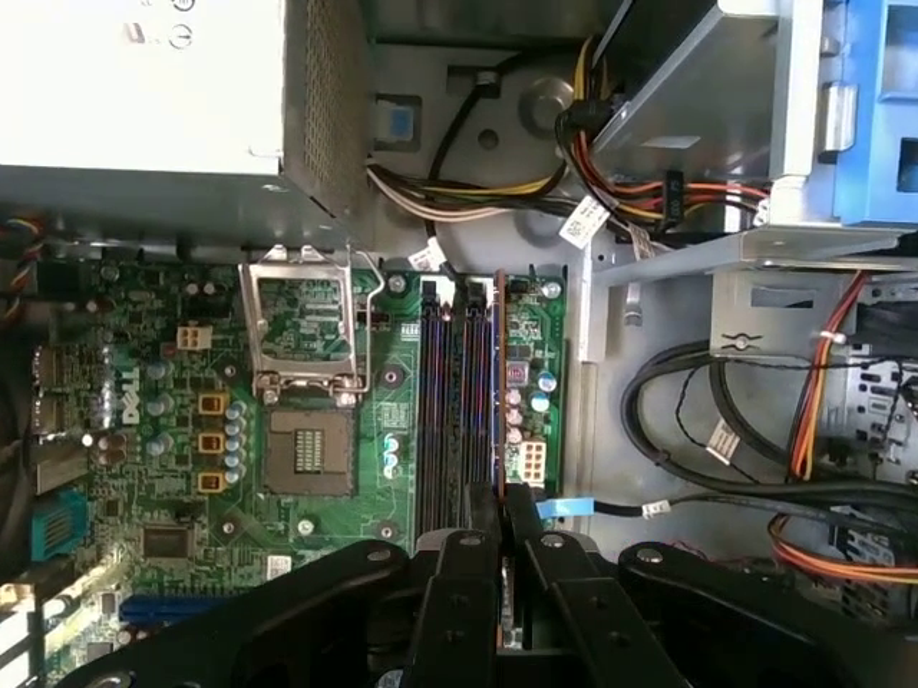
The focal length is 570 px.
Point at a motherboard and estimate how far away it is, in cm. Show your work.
Position in the image: (250, 422)
Edges: (47, 472), (560, 476)
Apparent size = sqrt((560 - 47)^2 + (476 - 472)^2) = 513 px
Actual size: about 23.6 cm
Depth = focal length * actual size / apparent size = 570 * 23.6 / 513 = 26.2 cm
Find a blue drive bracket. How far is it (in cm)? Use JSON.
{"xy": [878, 171], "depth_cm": 11.3}
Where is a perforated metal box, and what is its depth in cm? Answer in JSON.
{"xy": [198, 118], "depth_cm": 11.9}
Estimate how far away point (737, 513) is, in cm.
28.5
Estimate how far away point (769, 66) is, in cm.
14.2
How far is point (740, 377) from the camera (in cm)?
28.0
